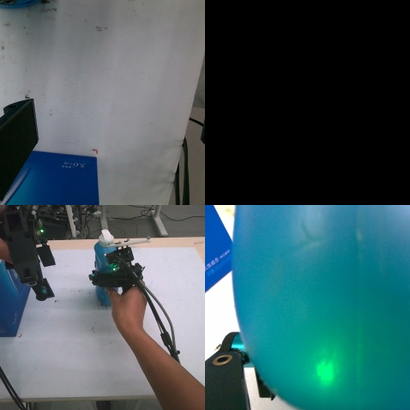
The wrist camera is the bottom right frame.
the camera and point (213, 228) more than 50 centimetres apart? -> No.
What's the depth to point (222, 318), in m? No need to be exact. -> 0.24 metres.
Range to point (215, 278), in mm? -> 284 millimetres.
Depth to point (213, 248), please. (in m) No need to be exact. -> 0.27 metres.
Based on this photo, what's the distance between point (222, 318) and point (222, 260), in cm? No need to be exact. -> 9 centimetres.
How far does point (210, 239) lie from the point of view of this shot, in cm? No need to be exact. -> 26 centimetres.
